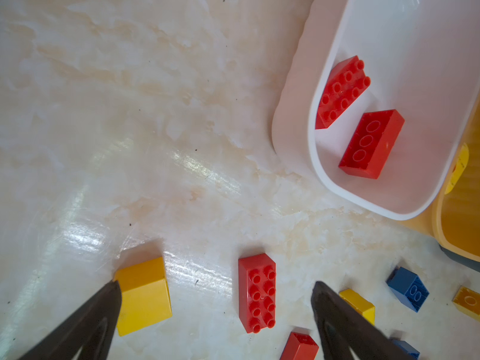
**Question:** how far is the yellow brick at pixel (x=146, y=308) away from the gripper tips
**Answer:** About 8.5 cm.

**Question:** hmm, the red lego at pixel (x=364, y=158)... left of my hand or right?
**Answer:** Right.

**Question:** How far in front of the end effector tip, along its axis, is the red lego at pixel (x=364, y=158)?
**Answer:** About 12.6 cm.

**Question:** quick one: wrist camera frame, up or down for the fingers to point at the red lego at pixel (x=364, y=158)
**Answer:** Up.

